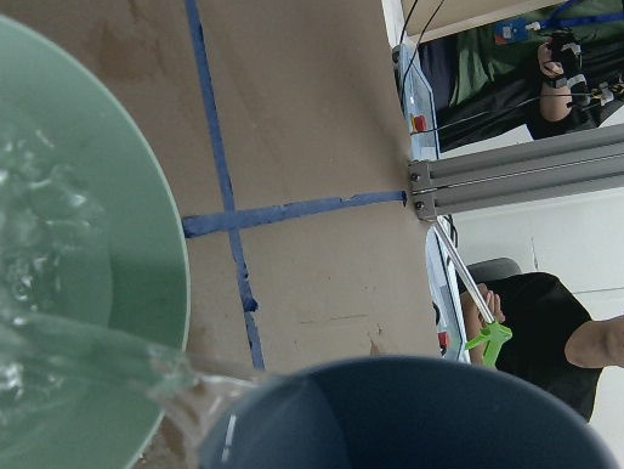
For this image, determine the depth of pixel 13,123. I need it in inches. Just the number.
6.5
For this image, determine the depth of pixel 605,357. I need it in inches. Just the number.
56.9
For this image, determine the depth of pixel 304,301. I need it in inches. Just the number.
14.0
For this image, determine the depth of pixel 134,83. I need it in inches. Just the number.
9.6
